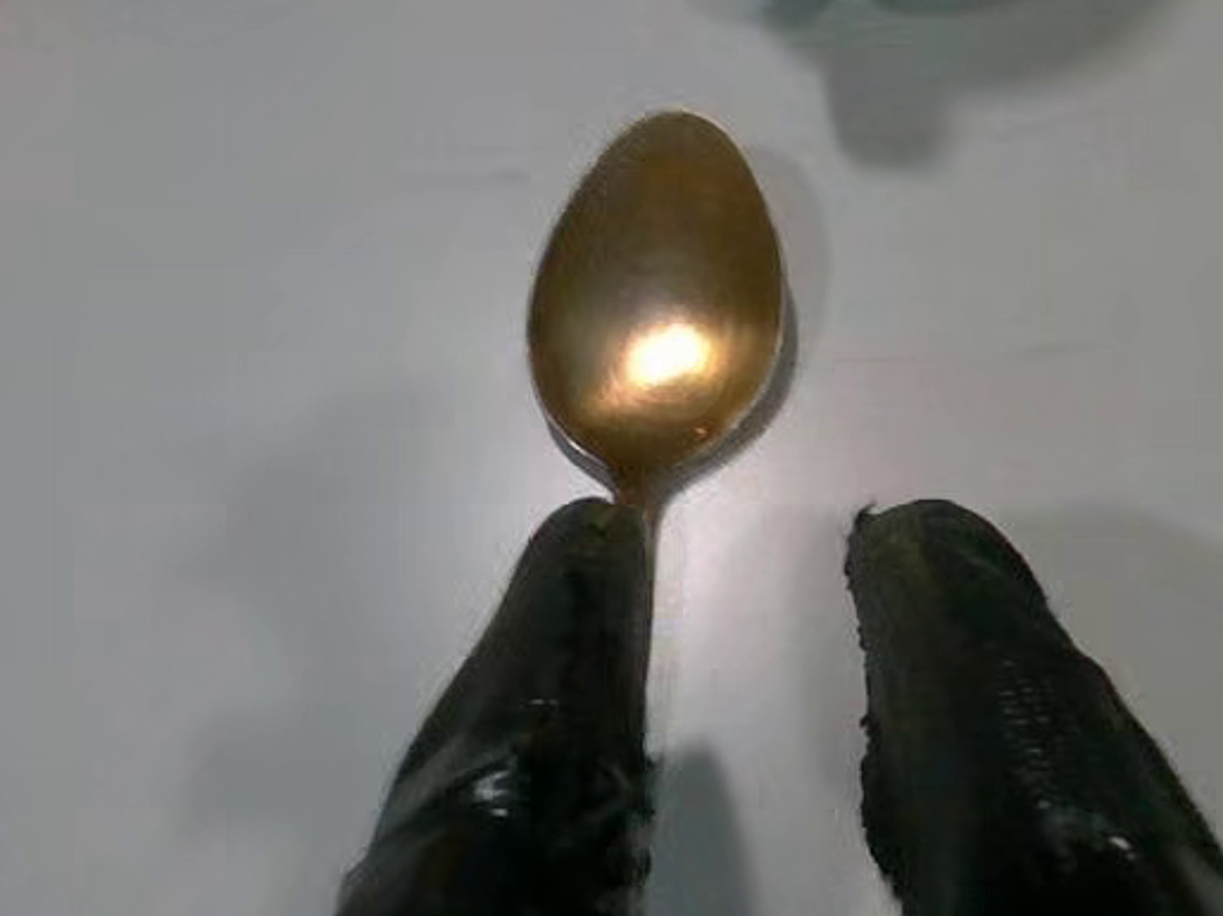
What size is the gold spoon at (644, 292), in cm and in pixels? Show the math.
Real size ≈ 4.2 cm
Endpoints: (561, 217), (759, 396)
Size in pixels = √((759 - 561)² + (396 - 217)²) = 267 px
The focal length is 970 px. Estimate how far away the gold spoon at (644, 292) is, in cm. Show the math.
Distance from the camera = focal length × real size / size in pixels = 970 × 4.2 / 267 = 15.3 cm
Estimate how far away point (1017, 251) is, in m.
0.145
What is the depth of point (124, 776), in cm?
12.4
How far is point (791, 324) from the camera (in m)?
0.140
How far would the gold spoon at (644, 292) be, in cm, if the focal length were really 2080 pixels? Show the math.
Distance from the camera = focal length × real size / size in pixels = 2080 × 4.2 / 267 = 32.7 cm
